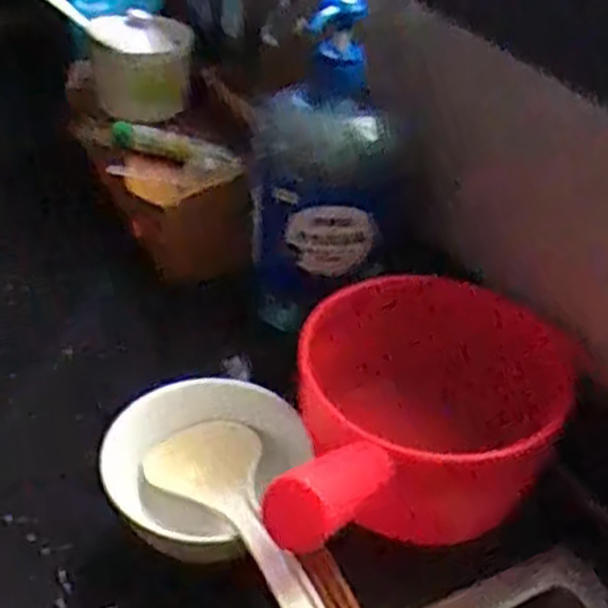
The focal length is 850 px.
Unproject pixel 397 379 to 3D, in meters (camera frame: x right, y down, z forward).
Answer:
(0.070, 0.056, 0.636)

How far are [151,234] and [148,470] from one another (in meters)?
0.338

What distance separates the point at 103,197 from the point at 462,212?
330 mm

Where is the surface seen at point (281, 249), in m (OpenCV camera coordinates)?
(-0.018, -0.045, 0.699)

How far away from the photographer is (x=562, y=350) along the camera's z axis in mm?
655

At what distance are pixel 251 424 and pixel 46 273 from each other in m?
0.378

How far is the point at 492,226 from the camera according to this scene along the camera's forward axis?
67.9 centimetres

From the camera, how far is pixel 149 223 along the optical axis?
816mm

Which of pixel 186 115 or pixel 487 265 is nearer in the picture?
pixel 487 265

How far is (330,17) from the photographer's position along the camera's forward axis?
591 mm

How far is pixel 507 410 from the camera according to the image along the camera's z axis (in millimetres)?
661

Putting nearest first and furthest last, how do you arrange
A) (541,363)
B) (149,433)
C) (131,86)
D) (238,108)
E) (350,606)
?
(350,606), (149,433), (541,363), (238,108), (131,86)

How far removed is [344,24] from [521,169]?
180mm

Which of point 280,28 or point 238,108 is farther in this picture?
point 238,108

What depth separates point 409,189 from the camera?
0.656 metres

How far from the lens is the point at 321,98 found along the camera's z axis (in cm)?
62.3

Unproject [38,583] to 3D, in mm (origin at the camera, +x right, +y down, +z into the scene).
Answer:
(-160, 169, 524)

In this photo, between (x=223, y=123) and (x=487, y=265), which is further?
(x=223, y=123)

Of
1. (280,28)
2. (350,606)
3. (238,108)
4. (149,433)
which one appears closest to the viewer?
(350,606)

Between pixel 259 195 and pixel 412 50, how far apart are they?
6.27 inches

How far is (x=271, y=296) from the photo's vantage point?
732 millimetres

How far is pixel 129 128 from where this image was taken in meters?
0.825

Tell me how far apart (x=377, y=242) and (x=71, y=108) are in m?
0.473
